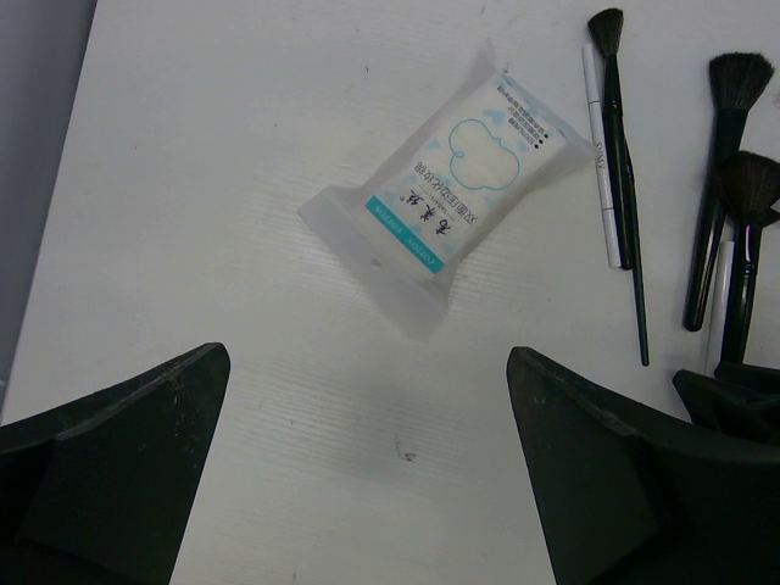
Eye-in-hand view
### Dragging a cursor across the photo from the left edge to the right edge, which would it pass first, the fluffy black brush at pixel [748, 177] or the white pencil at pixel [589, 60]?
the white pencil

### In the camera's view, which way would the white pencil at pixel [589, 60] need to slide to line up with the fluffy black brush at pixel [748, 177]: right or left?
right

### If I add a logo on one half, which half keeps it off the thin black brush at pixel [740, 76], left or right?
left

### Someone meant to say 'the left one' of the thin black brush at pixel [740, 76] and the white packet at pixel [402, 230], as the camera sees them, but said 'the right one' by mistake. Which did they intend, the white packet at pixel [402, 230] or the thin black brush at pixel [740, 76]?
the white packet

